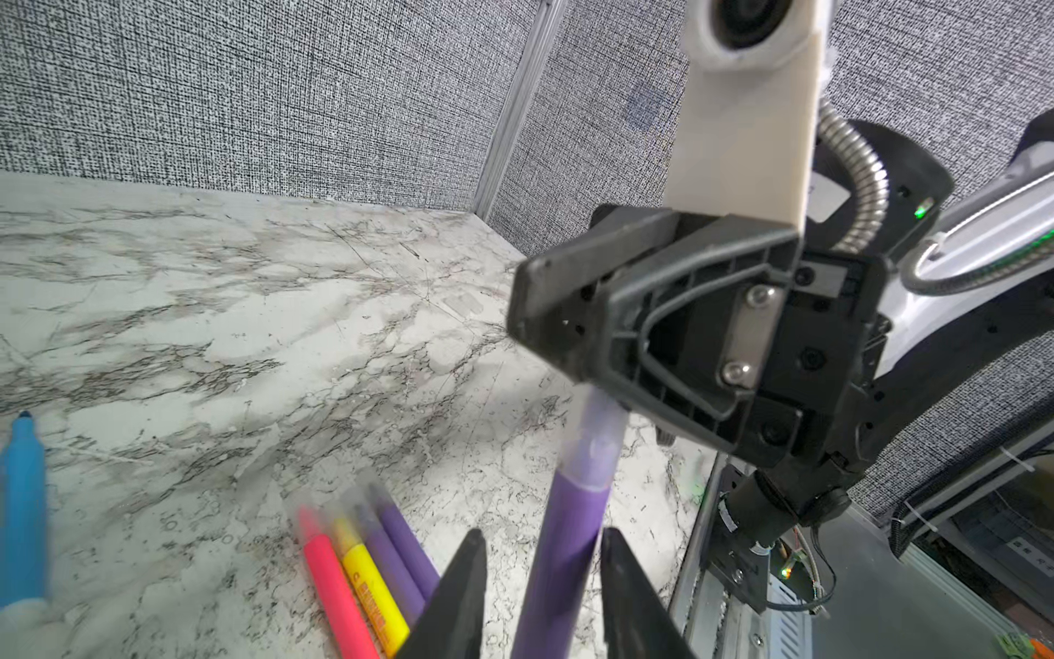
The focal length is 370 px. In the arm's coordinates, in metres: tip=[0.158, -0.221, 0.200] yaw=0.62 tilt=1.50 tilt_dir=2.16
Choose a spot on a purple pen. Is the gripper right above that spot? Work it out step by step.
Purple pen: pixel (562, 547)
Going straight down, the gripper lands at: (539, 543)
Gap right in the image ≈ 0.002 m
Gap up in the image ≈ -0.006 m
Image right, in the arm's axes = (cos(yaw), sin(yaw)) = (cos(0.62), sin(0.62)) = (0.814, 0.581)
Image up, in the arm's axes = (-sin(yaw), cos(yaw)) = (-0.581, 0.814)
Move = gap right × image right + gap up × image up = 0.002 × (0.814, 0.581) + (-0.006) × (-0.581, 0.814) = (0.005, -0.004) m
New position = tip + move = (0.158, -0.221) + (0.005, -0.004) = (0.163, -0.225) m
Length of the move = √(0.005² + (-0.004)²) = 0.006 m
Lined up (within 0.02 m)? 0.006 < 0.02, so yes
